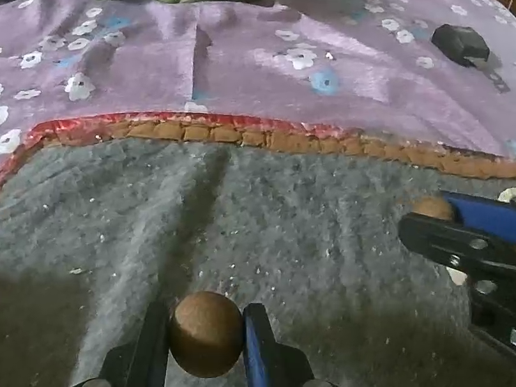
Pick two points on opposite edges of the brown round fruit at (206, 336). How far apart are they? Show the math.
Physical span ≈ 2.6 cm
Edge pixels: (206, 291), (206, 377)
Apparent span = 377 - 291 = 86 px
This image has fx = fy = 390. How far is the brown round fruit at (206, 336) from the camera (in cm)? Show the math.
Distance from the camera = focal length * physical span / apparent span = 390 * 2.6 / 86 = 11.8 cm
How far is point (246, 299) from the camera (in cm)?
16.4
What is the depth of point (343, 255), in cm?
17.7
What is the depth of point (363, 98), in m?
0.247
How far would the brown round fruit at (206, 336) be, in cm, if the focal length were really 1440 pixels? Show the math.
Distance from the camera = focal length * physical span / apparent span = 1440 * 2.6 / 86 = 43.5 cm
